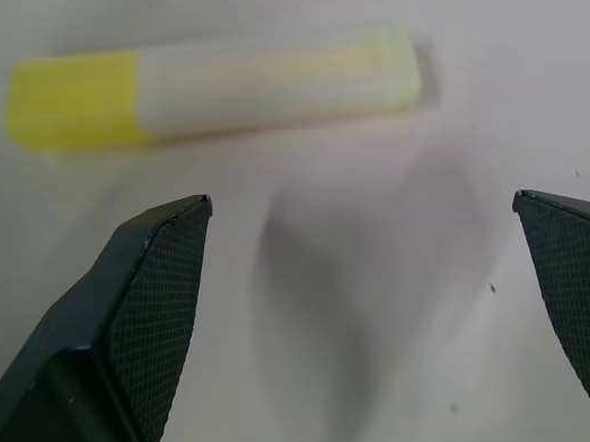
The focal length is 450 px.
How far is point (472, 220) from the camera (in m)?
0.118
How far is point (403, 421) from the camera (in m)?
0.104
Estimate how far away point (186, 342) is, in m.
0.082
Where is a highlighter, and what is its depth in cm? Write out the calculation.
Location: (216, 88)
Opposite edges: (4, 109), (435, 71)
Apparent size = √((435 - 4)² + (109 - 71)²) = 433 px
True size ≈ 11.7 cm
Distance from the camera = focal length · true size / apparent size = 450 · 11.7 / 433 = 12.2 cm
